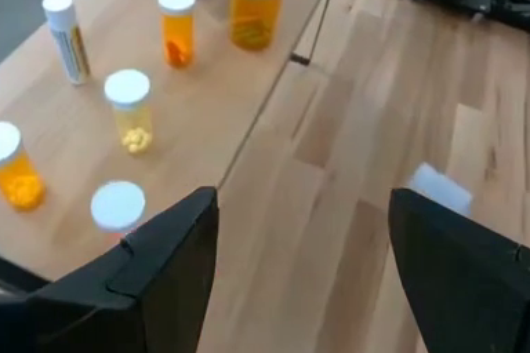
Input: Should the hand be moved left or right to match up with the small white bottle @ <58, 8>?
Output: Left.
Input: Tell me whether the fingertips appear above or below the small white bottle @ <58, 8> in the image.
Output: Below.
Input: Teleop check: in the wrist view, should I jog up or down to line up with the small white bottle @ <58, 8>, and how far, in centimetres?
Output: 3.2 cm up.
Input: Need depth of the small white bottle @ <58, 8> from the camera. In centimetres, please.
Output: 28.6 cm.
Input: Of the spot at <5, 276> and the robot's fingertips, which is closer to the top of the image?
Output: The robot's fingertips.
